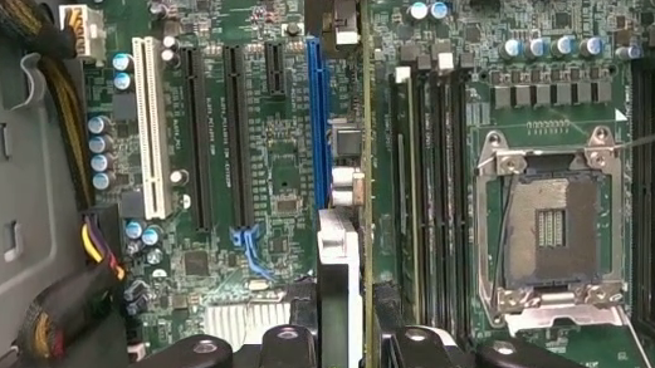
Input: Would you say the CPU socket at x=550, y=259 is wider than 0.04 m?
Output: yes
Input: What's the depth of the motherboard at x=517, y=79 in this frame in metres?
Output: 0.248
